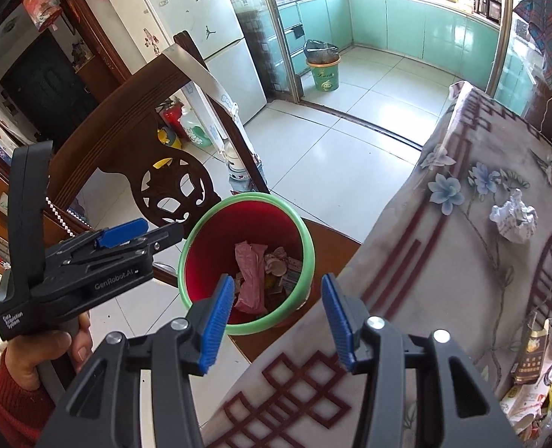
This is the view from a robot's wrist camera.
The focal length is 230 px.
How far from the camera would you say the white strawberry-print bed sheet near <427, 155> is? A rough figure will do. White strawberry-print bed sheet not visible
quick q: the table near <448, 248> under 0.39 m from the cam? Yes
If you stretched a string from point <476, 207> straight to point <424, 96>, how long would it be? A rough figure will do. Around 1.75 m
